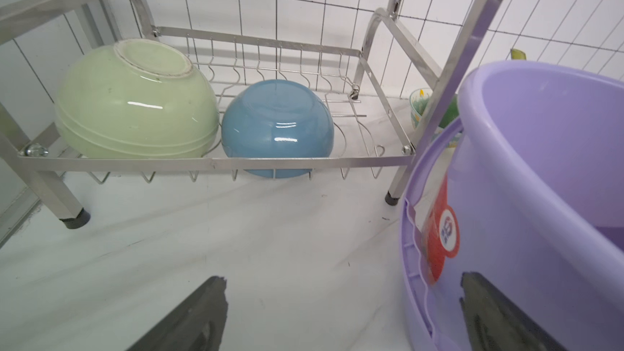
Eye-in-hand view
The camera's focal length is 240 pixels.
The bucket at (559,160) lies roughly 197 millimeters from the fingertips.
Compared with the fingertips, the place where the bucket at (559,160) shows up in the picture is higher.
